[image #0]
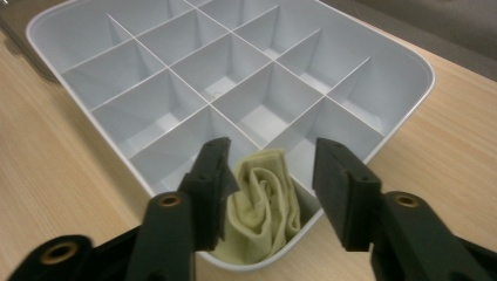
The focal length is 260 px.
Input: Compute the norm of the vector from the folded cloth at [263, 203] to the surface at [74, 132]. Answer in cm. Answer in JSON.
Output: {"result_cm": 22.6}
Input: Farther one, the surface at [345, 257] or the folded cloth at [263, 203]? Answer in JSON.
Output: {"result": "surface at [345, 257]"}
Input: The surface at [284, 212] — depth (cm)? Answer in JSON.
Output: {"result_cm": 15.8}
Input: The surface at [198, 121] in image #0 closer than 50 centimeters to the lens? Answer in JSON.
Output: {"result": true}
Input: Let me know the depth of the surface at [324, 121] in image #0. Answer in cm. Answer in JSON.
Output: {"result_cm": 23.7}
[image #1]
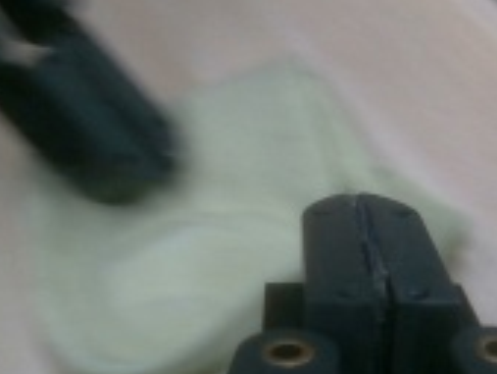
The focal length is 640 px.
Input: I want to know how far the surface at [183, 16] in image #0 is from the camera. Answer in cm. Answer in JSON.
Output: {"result_cm": 28.4}
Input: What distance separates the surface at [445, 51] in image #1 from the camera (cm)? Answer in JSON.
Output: {"result_cm": 18.7}
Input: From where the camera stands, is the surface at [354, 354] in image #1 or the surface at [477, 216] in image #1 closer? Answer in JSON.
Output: {"result": "surface at [354, 354] in image #1"}
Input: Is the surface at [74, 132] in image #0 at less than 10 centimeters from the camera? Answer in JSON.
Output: {"result": false}
